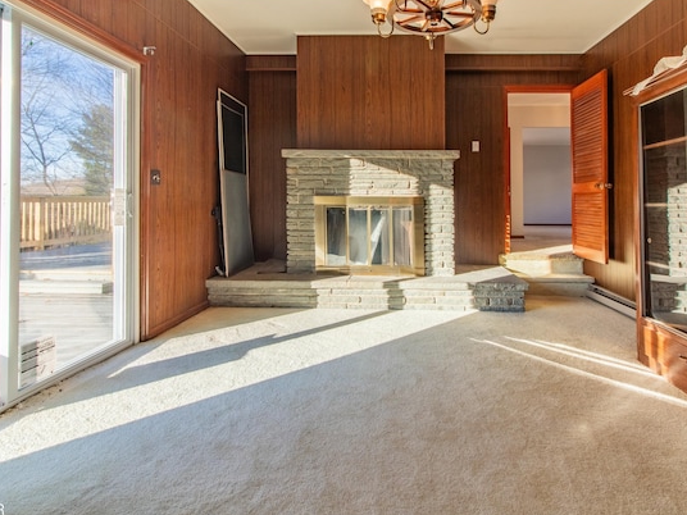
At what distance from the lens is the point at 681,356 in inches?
95.7

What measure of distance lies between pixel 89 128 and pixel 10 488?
2.04m

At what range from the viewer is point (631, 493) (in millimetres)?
1539

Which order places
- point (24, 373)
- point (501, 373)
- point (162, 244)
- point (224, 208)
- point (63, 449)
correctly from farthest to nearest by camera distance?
point (224, 208) → point (162, 244) → point (501, 373) → point (24, 373) → point (63, 449)

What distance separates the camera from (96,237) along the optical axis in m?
2.86

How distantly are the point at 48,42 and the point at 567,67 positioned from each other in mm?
5175

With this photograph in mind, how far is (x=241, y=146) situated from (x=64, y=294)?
3040mm

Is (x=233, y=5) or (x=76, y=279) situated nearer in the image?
(x=76, y=279)

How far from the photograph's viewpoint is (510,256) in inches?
215

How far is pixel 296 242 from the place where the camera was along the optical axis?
477 centimetres

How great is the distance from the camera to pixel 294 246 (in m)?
4.78

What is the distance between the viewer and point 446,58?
541 centimetres

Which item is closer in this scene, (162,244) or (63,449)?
(63,449)

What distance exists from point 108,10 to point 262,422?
102 inches

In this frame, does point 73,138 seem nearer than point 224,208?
Yes

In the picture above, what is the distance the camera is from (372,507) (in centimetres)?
143

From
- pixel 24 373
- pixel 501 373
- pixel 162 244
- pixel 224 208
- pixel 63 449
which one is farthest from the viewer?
pixel 224 208

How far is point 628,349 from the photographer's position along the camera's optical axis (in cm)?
317

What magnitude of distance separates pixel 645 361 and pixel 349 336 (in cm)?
184

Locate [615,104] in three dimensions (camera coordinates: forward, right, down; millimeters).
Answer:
(4601, 2613, -1474)

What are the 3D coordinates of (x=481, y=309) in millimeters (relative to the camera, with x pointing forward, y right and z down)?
(4312, 1259, 478)

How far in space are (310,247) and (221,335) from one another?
1620 mm

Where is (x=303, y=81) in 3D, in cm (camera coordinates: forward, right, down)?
(478, -42, -182)
